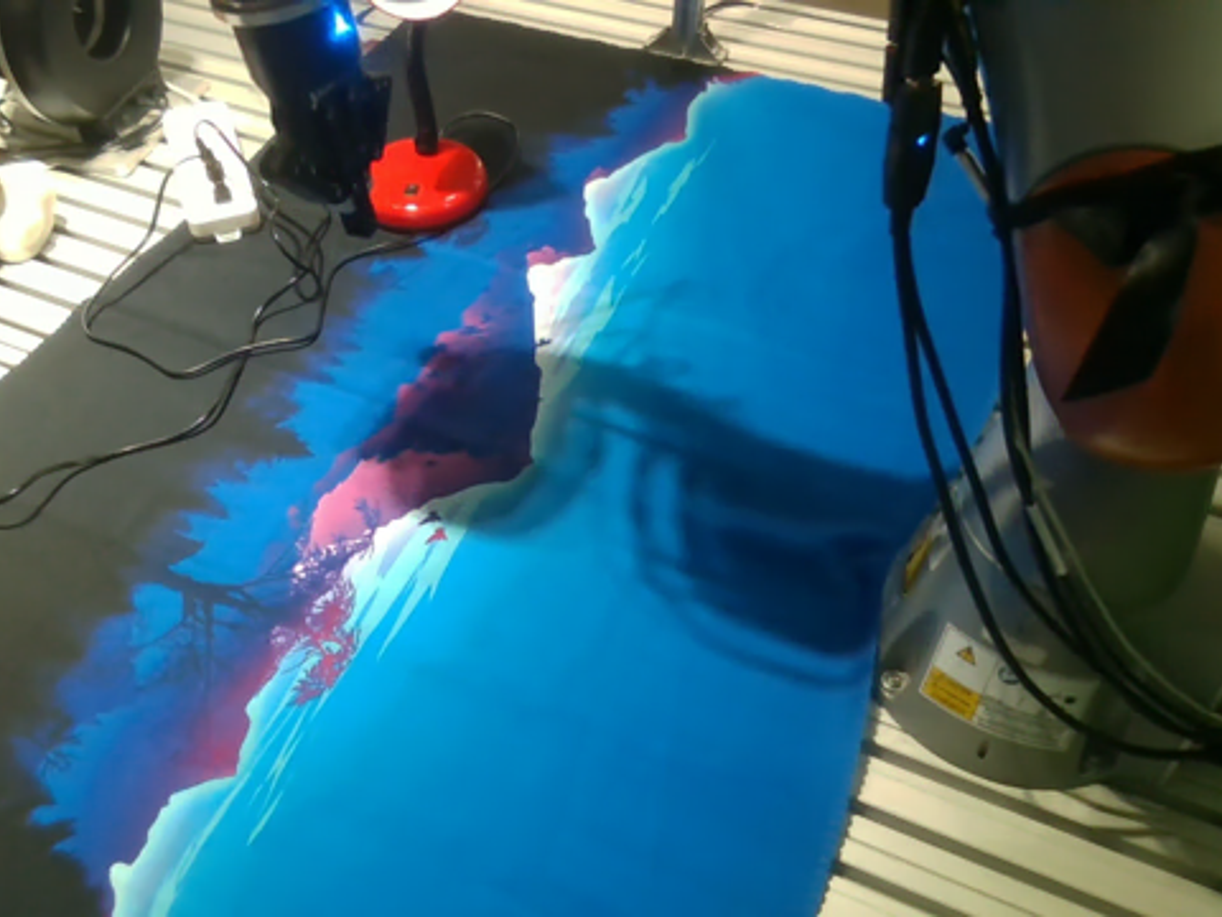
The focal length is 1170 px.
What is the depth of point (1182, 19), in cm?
44.5
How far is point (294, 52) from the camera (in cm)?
71.0
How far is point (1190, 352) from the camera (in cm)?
47.8
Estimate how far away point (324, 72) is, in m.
0.723
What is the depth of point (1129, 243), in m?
0.478
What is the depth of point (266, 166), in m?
0.749
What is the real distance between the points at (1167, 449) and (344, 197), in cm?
52.9
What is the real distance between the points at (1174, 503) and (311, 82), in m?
0.530
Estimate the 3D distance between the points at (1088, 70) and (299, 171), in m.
0.464
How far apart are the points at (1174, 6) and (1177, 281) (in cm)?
10.5
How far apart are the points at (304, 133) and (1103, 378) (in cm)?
49.1
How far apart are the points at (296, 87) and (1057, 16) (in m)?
0.440
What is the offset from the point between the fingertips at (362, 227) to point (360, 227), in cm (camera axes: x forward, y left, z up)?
-1.6, 0.0, -0.3
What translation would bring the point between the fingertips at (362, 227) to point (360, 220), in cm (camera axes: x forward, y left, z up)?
-2.1, -0.1, 0.1
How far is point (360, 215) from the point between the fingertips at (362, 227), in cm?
2.5
